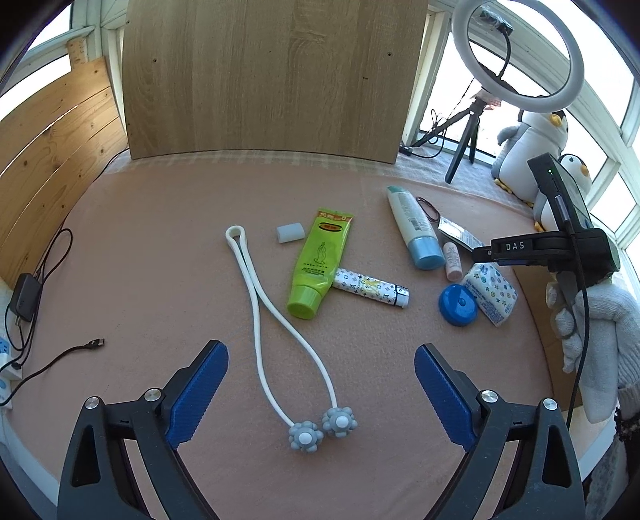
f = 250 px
The z-distance from the camera to point [123, 366] is 173 millimetres.
Relative to the camera, point [423, 353] sits at a depth of 102 millimetres.
Point [225, 460] has a depth from the camera of 148 millimetres.
Point [273, 336] is at a depth of 217 millimetres.
Point [376, 472] sits 154 millimetres from the camera.
